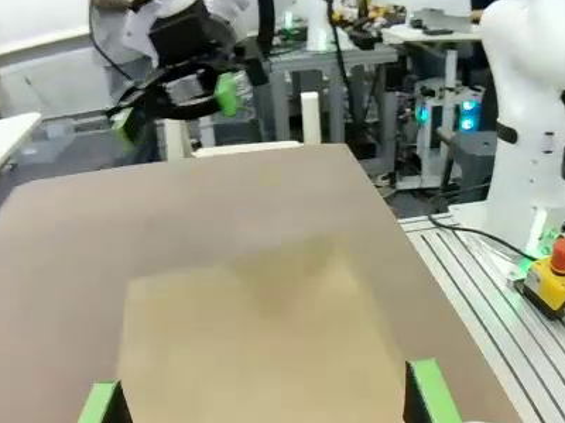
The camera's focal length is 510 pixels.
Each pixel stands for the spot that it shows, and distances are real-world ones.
How far is the point at (461, 351) to the point at (119, 315)? No need to be exact. Reply in plain English.
=> 0.35 m
How far is the point at (43, 329) to the point at (523, 401)? No need to be exact. Reply in plain English.
=> 0.56 m
How far is the point at (318, 62) to the point at (82, 17)? No need to be exact. Reply in plain English.
=> 2.15 m
Is the point at (461, 351) further back in the scene than the point at (119, 315)?
=> No
Tell me how far into the scene the point at (523, 401) sits, measured from the camera. No need to be exact. Reply in plain English.
=> The point at (523, 401) sits about 0.54 m away.
depth of the point at (318, 62)
No need to be exact. Reply in plain English.
=> Somewhere near 2.23 m.
Is the separation between the point at (43, 329) and the camera under 0.7 m?
=> Yes
